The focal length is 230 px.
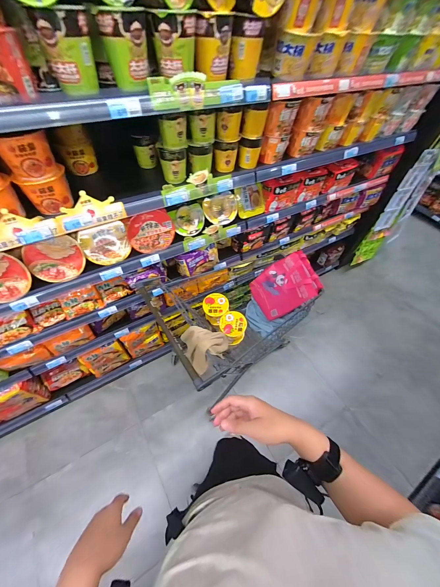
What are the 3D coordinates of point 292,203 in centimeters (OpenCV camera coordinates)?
(40.0, -49.6, 124.9)

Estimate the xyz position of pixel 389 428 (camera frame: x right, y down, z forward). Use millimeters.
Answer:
(1087, 863, 1461)

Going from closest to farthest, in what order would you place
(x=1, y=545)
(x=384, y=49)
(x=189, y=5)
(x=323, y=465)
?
1. (x=323, y=465)
2. (x=189, y=5)
3. (x=384, y=49)
4. (x=1, y=545)

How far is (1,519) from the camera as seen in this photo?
113.3 cm

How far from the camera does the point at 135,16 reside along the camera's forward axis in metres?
0.503

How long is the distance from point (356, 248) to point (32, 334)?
2.422 metres

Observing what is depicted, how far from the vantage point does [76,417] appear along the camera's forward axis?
1.449m

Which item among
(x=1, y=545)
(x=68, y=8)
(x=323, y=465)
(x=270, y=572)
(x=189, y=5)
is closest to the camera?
(x=270, y=572)

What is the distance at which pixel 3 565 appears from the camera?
1042mm

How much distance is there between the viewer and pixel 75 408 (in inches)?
57.56

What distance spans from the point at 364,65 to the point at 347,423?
1.760 m

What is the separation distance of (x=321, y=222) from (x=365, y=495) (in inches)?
61.14

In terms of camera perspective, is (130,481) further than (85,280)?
Yes

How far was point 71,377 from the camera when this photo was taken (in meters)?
1.351

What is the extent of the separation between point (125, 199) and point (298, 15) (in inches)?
28.30

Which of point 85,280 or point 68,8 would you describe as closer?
point 68,8

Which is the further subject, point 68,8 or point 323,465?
point 68,8

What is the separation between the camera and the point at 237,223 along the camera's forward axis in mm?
1144

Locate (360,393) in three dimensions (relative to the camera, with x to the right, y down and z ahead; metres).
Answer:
(0.986, 0.697, 1.595)

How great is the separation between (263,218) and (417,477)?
1608 mm

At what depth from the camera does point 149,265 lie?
100.7cm

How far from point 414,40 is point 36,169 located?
1.398m

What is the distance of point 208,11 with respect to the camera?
545mm
